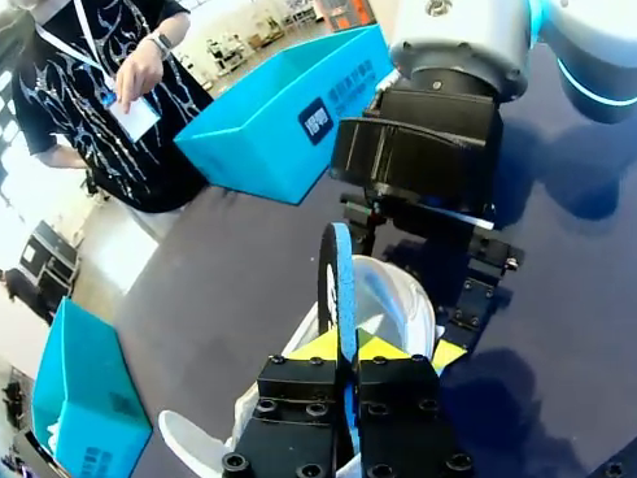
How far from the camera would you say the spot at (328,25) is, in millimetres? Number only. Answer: 3218
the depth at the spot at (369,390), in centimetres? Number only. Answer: 7.6
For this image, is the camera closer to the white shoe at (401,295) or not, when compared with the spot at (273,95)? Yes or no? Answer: yes
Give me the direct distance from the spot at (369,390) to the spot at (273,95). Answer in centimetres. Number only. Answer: 68.6
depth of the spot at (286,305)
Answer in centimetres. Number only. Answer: 30.1
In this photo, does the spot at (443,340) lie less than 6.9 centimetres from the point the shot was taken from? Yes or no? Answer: no
